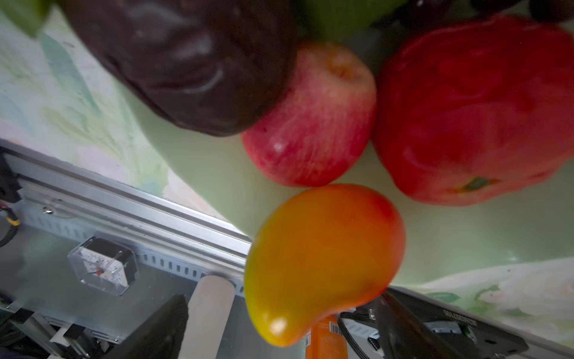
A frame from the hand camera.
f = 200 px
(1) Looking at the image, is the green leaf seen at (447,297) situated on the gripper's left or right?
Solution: Right!
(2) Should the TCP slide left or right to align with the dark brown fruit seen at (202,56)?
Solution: It's left for the dark brown fruit seen at (202,56).
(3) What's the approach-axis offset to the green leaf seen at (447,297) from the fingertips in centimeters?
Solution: 8.8 centimetres forward.
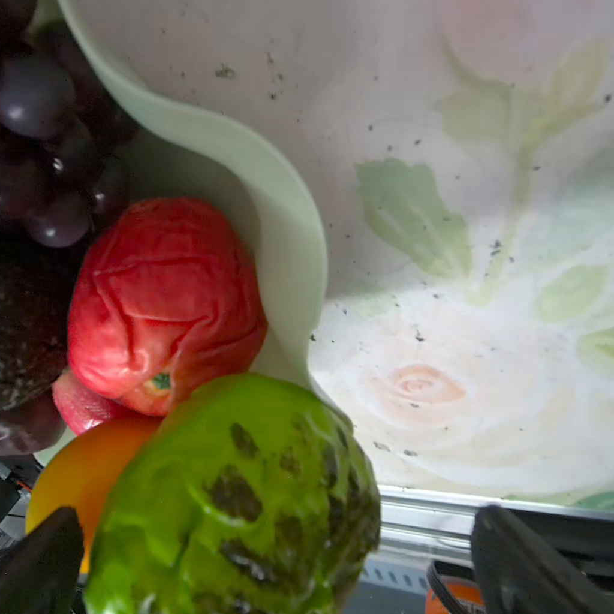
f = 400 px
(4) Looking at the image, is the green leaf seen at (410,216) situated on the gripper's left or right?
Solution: Right!
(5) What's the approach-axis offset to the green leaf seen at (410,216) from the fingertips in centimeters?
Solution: 7.4 centimetres forward.
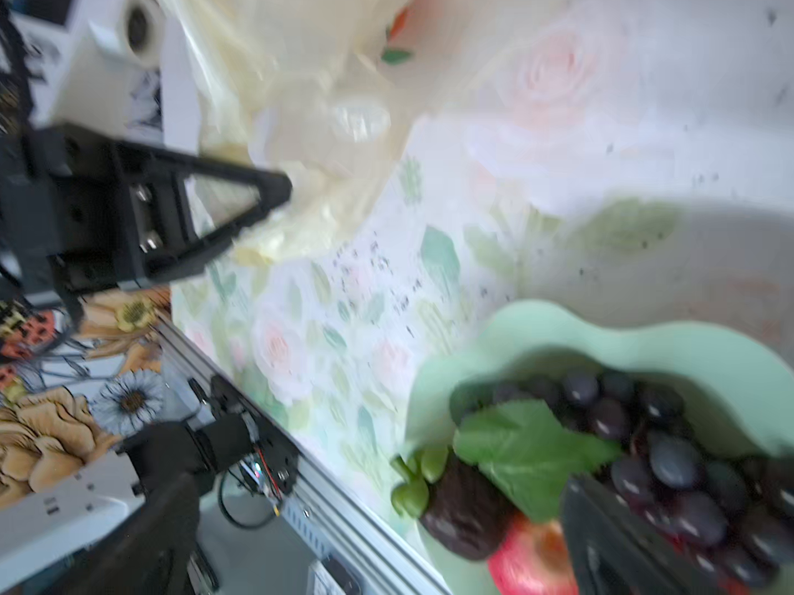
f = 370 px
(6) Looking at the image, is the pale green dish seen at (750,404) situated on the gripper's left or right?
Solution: Right!
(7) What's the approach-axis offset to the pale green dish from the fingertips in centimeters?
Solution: 4.7 centimetres forward.
